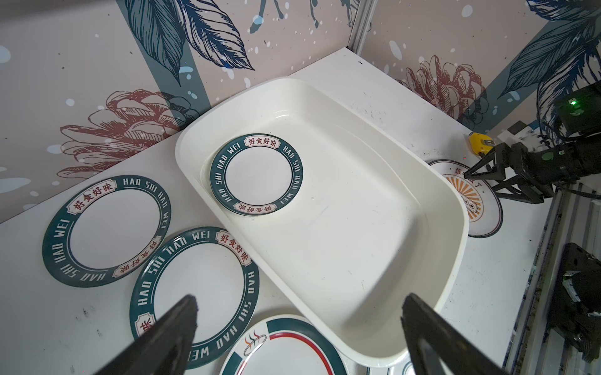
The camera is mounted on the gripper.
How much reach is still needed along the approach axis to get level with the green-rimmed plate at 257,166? Projected onto the approach axis, the distance from the fingertips to the green-rimmed plate at 257,166 comes to 0.344m.
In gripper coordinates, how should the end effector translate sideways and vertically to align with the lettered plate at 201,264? To line the gripper up with the lettered plate at 201,264 in its own frame, it should move 0.159m left and 0.178m down.
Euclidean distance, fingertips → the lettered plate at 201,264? Distance from the fingertips to the lettered plate at 201,264: 0.304m.
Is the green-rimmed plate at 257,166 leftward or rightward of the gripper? To center on the green-rimmed plate at 257,166, the arm must translate left.
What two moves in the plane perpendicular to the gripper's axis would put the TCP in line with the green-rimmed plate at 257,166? In gripper coordinates, pointing the fingers straight at the green-rimmed plate at 257,166 calls for a shift of 0.085m left and 0.080m down.
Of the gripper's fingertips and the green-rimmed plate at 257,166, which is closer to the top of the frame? The green-rimmed plate at 257,166 is nearer the top of the frame than the gripper's fingertips.
